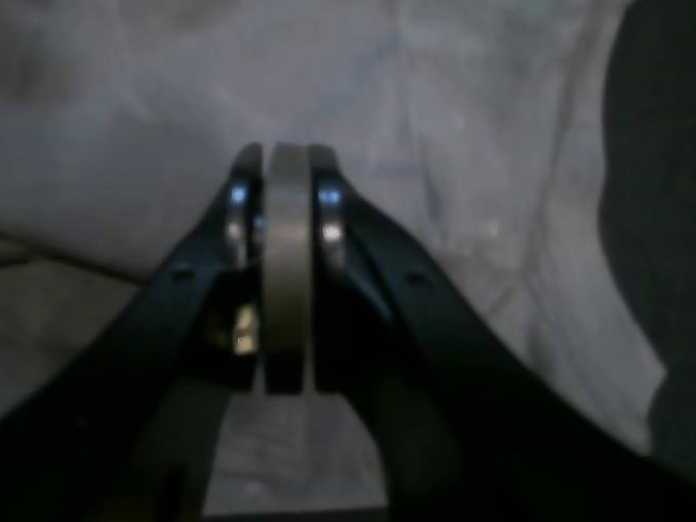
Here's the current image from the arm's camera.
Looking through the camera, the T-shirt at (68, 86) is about 18.2 centimetres away.
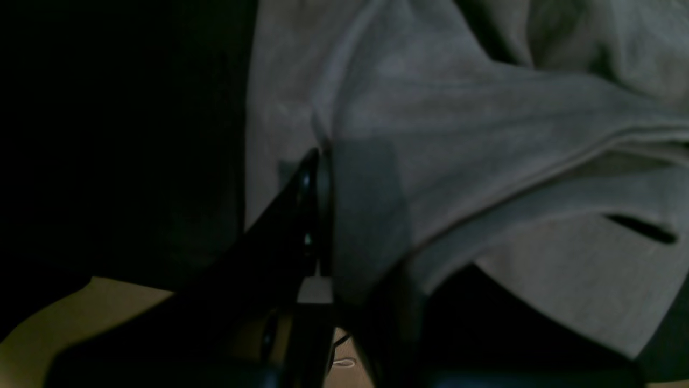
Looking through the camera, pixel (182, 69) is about 13.5 centimetres away.
